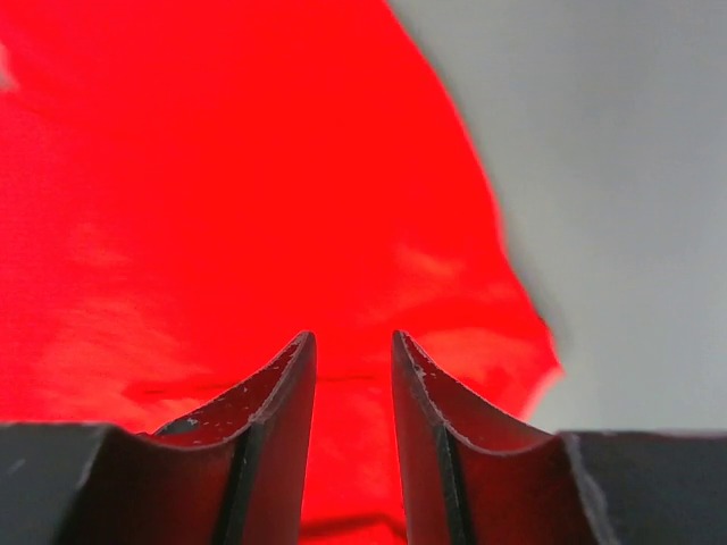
Point (686, 83) appears at a camera distance of 18.5 centimeters.
The camera depth at point (43, 260) is 25.1 centimeters.
Measured from the camera, point (657, 312) is 23.1 centimeters away.
Measured from the camera, point (671, 63) is 18.3 centimeters away.
Weighing point (326, 501) against point (248, 257) for camera distance, the nearer is point (248, 257).
The distance separating point (248, 257) and point (43, 260) is roughly 12.2 centimeters.
Measured from the camera, point (1, 145) is 22.5 centimeters away.
